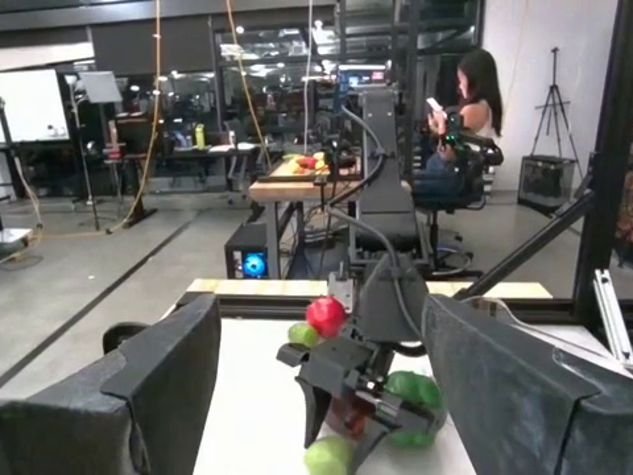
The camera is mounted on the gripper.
The arm's lateral step to align the jaws with the green lime near (329, 454) is 0.039 m to the right.
In the wrist view, the vertical jog that puts the tool tip in line with the green lime near (329, 454) is 0.317 m down.
The green lime near (329, 454) lies ahead of the gripper tips, along the gripper axis, by 0.257 m.
